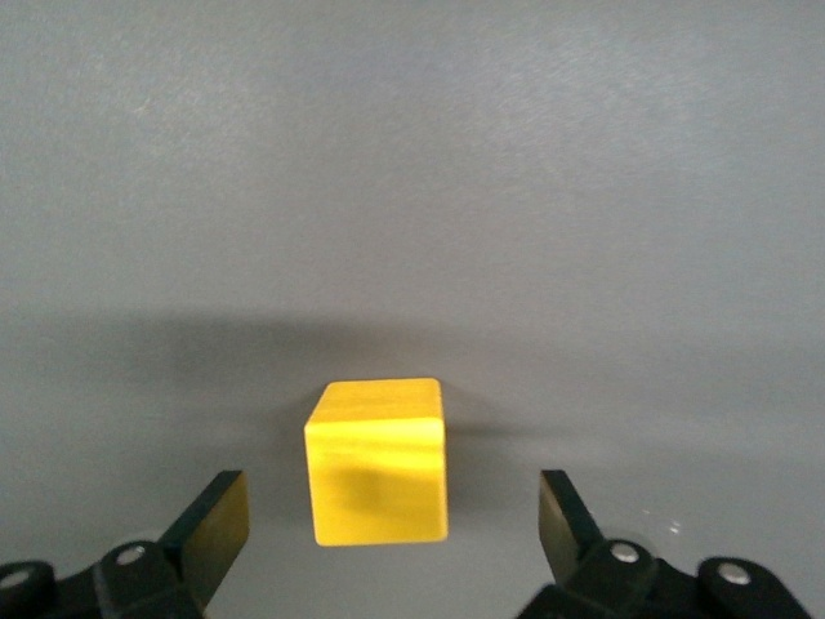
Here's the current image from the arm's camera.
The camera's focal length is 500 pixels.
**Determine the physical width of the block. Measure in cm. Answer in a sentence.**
My estimate is 4.8 cm.

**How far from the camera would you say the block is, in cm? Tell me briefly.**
Maybe 17.5 cm.

